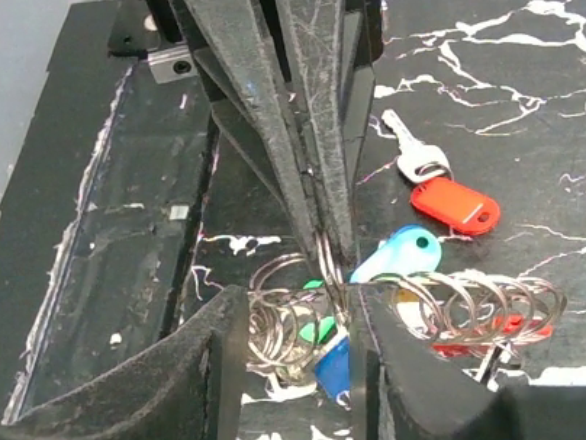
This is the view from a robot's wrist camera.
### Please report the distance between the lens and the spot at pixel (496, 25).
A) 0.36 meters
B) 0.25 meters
A

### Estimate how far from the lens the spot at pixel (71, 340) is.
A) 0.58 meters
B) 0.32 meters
B

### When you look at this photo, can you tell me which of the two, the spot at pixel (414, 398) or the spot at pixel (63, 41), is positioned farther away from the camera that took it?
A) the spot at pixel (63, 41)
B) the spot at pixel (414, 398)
A

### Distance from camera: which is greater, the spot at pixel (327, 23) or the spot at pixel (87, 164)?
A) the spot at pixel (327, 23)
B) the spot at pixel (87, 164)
B

